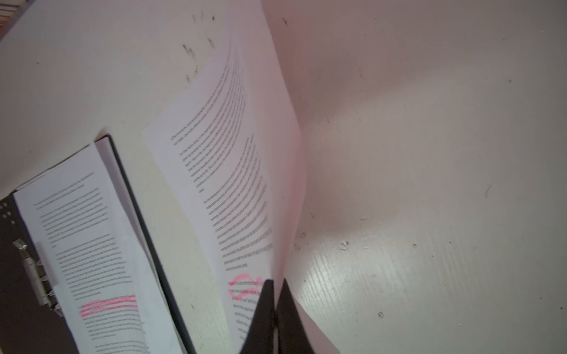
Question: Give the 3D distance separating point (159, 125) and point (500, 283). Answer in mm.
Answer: 344

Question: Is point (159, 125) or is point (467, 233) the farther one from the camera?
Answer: point (159, 125)

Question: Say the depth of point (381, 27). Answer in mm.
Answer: 155

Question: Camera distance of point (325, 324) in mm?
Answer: 205

